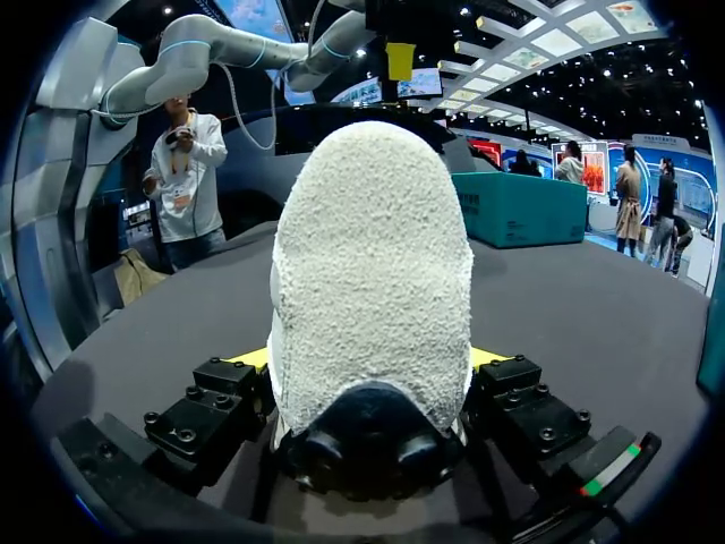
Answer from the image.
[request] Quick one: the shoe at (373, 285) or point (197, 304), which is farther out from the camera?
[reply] point (197, 304)
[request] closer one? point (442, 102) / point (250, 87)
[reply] point (250, 87)
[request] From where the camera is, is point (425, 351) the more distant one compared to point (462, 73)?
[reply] No
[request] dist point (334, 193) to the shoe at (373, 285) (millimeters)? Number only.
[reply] 27
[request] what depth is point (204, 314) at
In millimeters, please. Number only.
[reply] 217
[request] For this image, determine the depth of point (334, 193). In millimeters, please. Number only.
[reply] 65
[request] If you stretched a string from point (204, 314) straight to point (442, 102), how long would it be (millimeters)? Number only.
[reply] 7646
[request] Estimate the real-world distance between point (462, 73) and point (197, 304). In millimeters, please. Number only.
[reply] 7239
